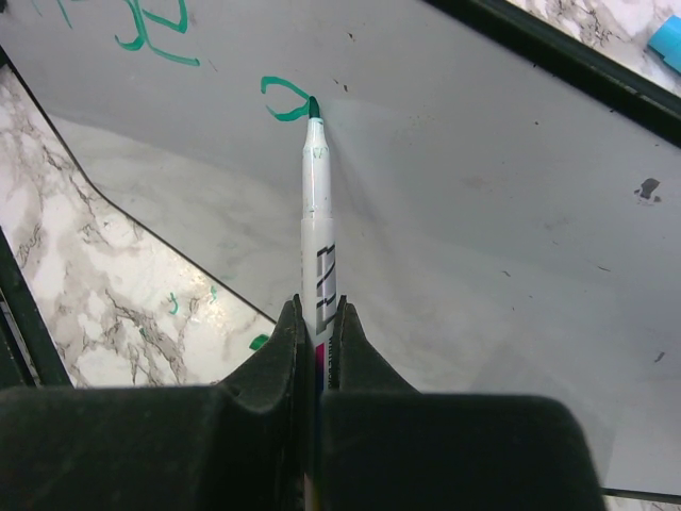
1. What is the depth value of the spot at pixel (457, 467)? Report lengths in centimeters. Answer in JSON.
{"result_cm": 3.1}
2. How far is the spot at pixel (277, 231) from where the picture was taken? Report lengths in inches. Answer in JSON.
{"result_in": 8.5}
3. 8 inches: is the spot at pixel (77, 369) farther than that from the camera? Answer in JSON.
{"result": true}
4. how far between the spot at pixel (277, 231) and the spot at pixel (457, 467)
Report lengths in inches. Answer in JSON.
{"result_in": 7.5}
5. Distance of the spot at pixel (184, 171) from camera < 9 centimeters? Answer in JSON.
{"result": false}
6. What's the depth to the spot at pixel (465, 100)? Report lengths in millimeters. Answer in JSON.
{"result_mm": 95}
